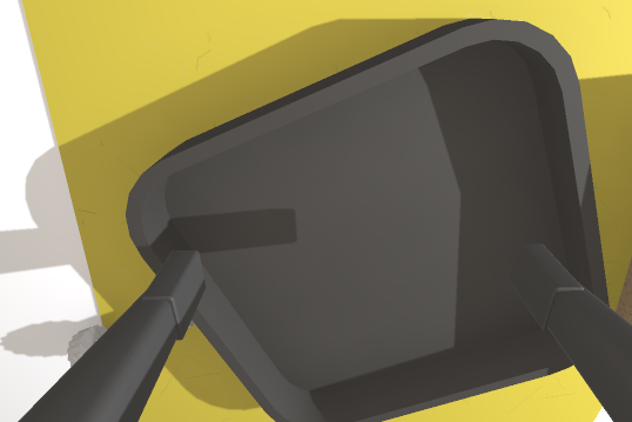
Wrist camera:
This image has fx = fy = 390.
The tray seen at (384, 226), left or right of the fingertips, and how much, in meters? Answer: Right by 0.015 m.
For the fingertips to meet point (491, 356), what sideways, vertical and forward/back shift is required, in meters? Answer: Right by 0.077 m, down by 0.089 m, forward by 0.038 m.
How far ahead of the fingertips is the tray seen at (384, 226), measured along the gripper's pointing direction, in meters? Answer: 0.047 m.
